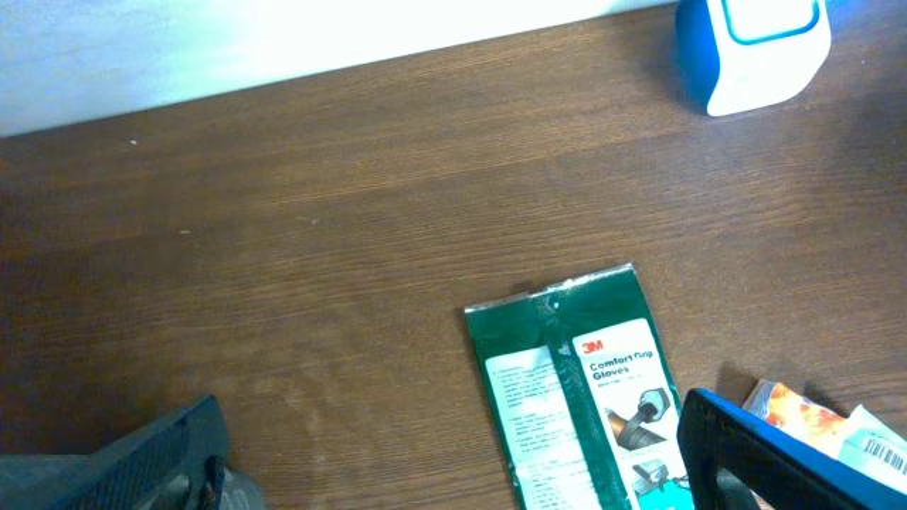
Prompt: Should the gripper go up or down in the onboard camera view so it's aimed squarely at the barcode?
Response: down

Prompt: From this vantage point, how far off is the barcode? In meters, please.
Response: 0.302

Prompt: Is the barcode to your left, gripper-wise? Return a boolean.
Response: false

